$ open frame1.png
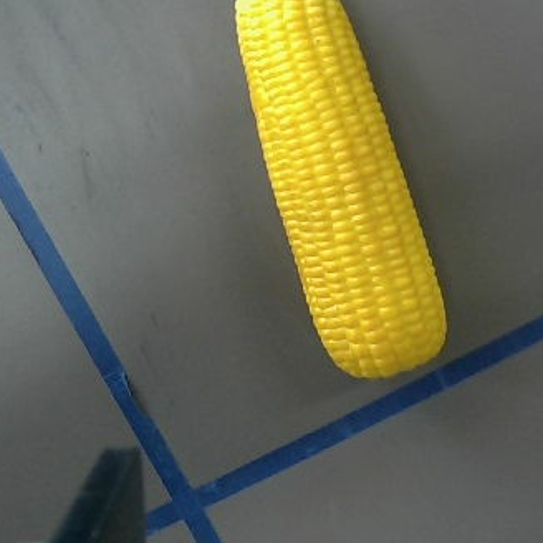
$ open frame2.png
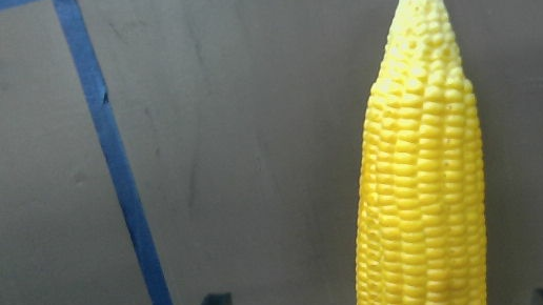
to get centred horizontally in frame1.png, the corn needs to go left.
